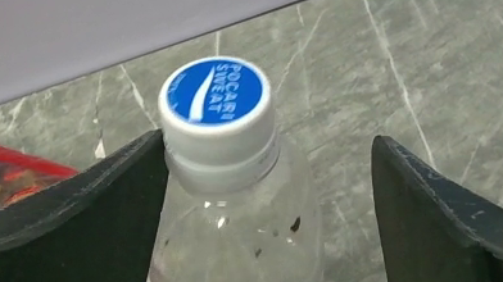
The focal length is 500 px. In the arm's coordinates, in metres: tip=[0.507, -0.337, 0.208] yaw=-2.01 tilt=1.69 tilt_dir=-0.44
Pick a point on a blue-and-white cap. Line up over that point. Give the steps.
Blue-and-white cap: pixel (216, 103)
Spot straight below the gripper: (269, 146)
Error right in the picture ≈ -0.010 m
Error up in the picture ≈ -0.008 m, ignoring height (the point only appears above the landing spot because of the viewpoint)
Picture right, in the arm's axes = (cos(yaw), sin(yaw)) = (cos(-2.01), sin(-2.01)) = (-0.425, -0.905)
Picture up, in the arm's axes = (-sin(yaw), cos(yaw)) = (0.905, -0.425)
Move = error right * picture right + error up * picture up = -0.010 * (-0.425, -0.905) + (-0.008) * (0.905, -0.425) = (-0.003, 0.012) m
Target = tip + move = (0.507, -0.337) + (-0.003, 0.012) = (0.504, -0.325) m
Distance to move = sqrt((-0.003)^2 + 0.012^2) = 0.012 m
Lined up to begin with (within 0.02 m)? 0.012 < 0.02, so yes
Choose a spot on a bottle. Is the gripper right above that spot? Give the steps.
Bottle: pixel (238, 244)
Spot straight below the gripper: (269, 146)
Error right in the picture ≈ -0.010 m
Error up in the picture ≈ -0.020 m
Picture right, in the arm's axes = (cos(yaw), sin(yaw)) = (cos(-2.01), sin(-2.01)) = (-0.425, -0.905)
Picture up, in the arm's axes = (-sin(yaw), cos(yaw)) = (0.905, -0.425)
Move = error right * picture right + error up * picture up = -0.010 * (-0.425, -0.905) + (-0.020) * (0.905, -0.425) = (-0.014, 0.018) m
Target = tip + move = (0.507, -0.337) + (-0.014, 0.018) = (0.493, -0.319) m
Distance to move = sqrt((-0.014)^2 + 0.018^2) = 0.023 m
Lined up (within 0.02 m)? 0.023 >= 0.02, so no
